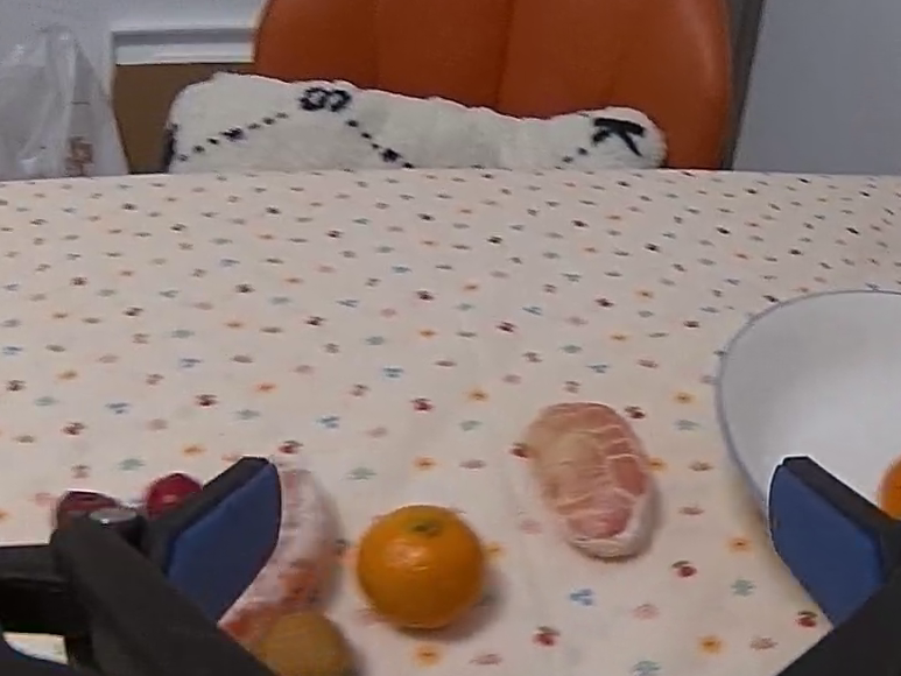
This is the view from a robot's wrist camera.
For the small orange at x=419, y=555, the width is 4 centimetres.
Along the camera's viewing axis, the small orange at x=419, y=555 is 24 centimetres out.
